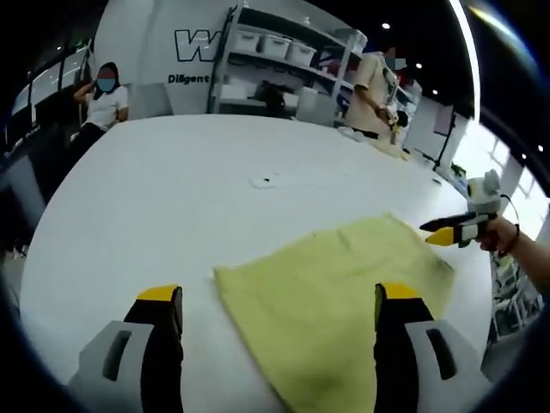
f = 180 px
Q: Depth reading at the yellow garment near (x=331, y=288) in cm?
A: About 17.8 centimetres.
Q: Work out how far the white table near (x=172, y=181) is from the camera's viewpoint. (Unit: cm)
A: About 27.3 centimetres.
Q: Distance from camera: which is greater, point (x=333, y=69) or point (x=405, y=89)?
A: Point (x=405, y=89).
Q: delta depth point (x=291, y=81) vs point (x=139, y=266) in cm?
A: About 217.6 centimetres.
Q: Could you estimate how far point (x=188, y=154) is from the camera in cm?
A: About 36.0 centimetres.
Q: please estimate depth for point (x=314, y=86)
(Unit: cm)
A: About 248.4 centimetres.
Q: I want to know how far point (x=278, y=330) is from the camera. (Unit: cm)
A: About 13.2 centimetres.
